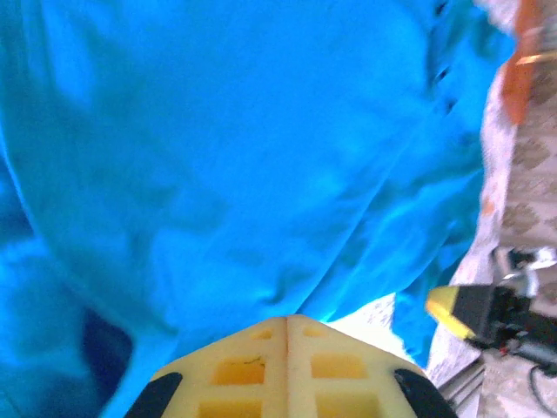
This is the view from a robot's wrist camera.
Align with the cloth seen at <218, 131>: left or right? left
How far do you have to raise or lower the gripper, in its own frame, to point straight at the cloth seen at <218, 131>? up by 28 mm
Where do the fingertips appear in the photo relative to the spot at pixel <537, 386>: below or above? above
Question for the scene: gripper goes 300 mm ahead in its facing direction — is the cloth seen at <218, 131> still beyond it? no
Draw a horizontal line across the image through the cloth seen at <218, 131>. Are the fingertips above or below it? below
